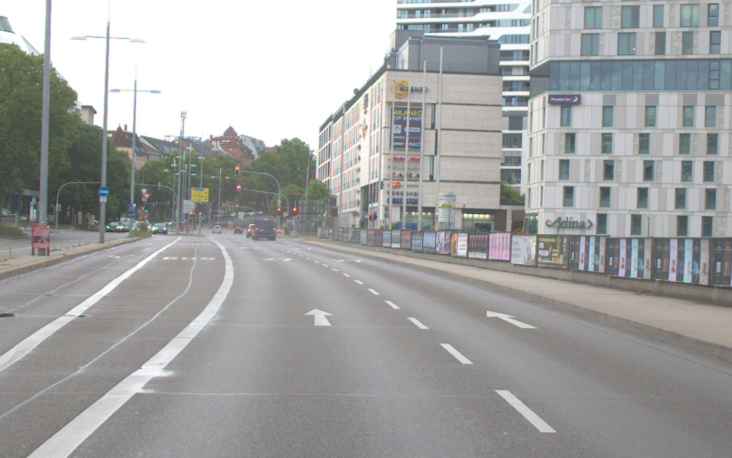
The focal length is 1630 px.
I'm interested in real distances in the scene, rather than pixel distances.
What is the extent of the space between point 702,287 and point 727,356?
1183 centimetres

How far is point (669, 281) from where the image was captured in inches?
1340

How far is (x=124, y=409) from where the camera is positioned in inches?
542

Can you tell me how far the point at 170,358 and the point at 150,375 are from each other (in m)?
2.00

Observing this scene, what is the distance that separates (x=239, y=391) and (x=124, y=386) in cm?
117

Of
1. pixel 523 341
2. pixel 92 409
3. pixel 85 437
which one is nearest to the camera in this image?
pixel 85 437

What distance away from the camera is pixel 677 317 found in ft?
90.4

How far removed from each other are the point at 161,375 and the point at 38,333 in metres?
6.58

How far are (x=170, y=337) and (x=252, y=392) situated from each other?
24.7 ft

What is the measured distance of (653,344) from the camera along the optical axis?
2330 centimetres

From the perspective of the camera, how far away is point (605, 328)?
26944mm

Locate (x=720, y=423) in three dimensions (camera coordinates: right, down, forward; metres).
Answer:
(2.92, 1.59, 13.42)

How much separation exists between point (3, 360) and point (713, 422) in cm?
858

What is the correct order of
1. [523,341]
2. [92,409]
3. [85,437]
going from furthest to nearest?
[523,341] → [92,409] → [85,437]

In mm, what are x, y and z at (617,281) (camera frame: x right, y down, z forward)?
(5959, 1232, 38704)

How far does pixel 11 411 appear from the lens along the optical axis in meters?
13.5

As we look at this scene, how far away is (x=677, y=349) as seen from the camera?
22201 millimetres

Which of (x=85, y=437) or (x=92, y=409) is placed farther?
(x=92, y=409)

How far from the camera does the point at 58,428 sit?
12415 mm

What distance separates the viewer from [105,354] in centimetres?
1974

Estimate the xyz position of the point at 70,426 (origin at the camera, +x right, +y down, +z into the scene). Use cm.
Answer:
(-230, 152, 1266)
